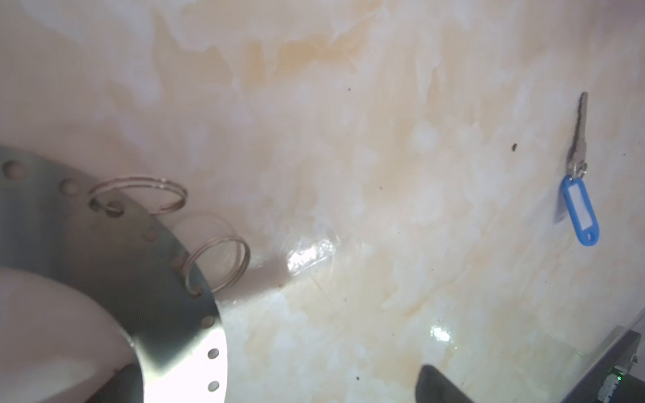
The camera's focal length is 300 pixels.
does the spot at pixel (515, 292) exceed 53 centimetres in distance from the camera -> No.
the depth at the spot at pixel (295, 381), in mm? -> Close to 129 millimetres.
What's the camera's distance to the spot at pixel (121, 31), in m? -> Roughly 0.069 metres from the viewpoint.
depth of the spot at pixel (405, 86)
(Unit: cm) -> 13.1 centimetres from the camera.
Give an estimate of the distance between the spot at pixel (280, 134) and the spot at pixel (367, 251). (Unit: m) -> Estimated: 0.066 metres.
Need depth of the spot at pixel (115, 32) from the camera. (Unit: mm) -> Depth: 68 millimetres.
